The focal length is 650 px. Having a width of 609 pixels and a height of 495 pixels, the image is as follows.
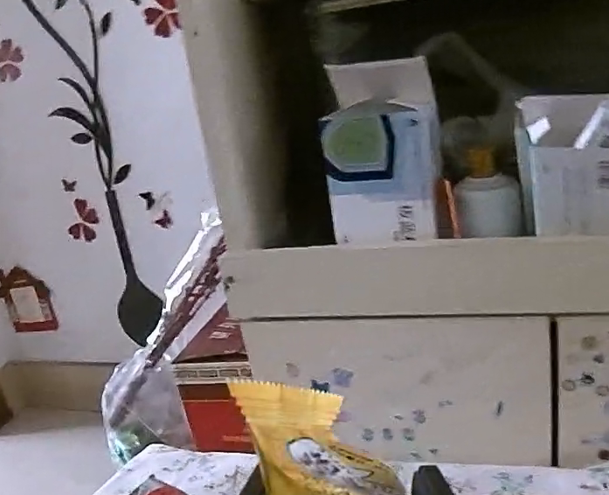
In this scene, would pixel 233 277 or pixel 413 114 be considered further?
pixel 233 277

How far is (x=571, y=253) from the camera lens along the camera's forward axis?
45.1cm

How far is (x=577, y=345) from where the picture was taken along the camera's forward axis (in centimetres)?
46.6

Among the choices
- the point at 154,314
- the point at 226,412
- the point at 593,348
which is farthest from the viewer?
the point at 154,314

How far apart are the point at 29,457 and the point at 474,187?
1140 millimetres

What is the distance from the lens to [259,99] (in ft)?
1.952

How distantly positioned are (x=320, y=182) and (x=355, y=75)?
114mm

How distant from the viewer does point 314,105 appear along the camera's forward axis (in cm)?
59.5

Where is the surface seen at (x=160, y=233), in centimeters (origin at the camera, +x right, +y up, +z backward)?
(-26.6, 2.8, -118.4)

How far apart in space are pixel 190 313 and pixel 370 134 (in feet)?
2.082

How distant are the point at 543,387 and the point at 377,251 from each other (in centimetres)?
17.2

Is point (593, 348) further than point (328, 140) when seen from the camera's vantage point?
No

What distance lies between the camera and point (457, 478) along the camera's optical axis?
511 millimetres

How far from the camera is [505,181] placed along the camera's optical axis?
19.58 inches

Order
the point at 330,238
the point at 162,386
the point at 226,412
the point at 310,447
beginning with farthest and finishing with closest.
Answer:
the point at 162,386 > the point at 226,412 > the point at 330,238 > the point at 310,447

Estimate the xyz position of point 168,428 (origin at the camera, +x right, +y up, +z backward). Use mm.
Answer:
(-238, -305, -1074)

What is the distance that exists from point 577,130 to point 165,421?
877 mm

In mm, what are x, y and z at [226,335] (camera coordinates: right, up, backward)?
(-107, -119, -885)

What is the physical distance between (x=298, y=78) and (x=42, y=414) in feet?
3.779

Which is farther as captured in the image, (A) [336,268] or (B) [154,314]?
(B) [154,314]

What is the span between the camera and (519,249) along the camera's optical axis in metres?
0.465

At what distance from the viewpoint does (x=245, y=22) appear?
58.0cm

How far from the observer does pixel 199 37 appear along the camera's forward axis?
0.521 meters
